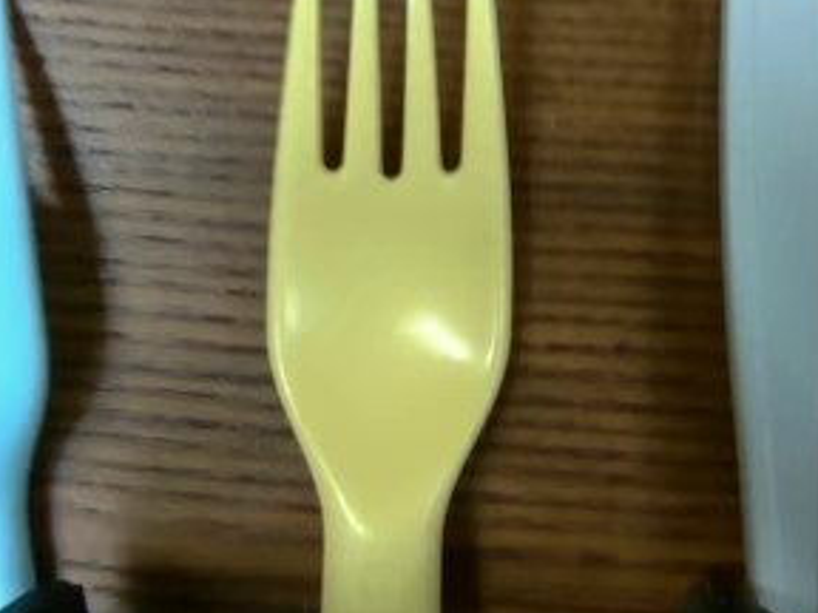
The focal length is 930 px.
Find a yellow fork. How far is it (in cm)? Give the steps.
Location: (387, 271)
Edges: (274, 363), (504, 363)
Span in the image = 504 − 274 = 230 px
Real span ≈ 2.4 cm
Distance = focal length × real span ÷ span in the image = 930 × 2.4 ÷ 230 = 9.7 cm
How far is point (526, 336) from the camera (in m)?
0.10
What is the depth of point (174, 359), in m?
0.10
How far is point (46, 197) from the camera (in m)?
0.10
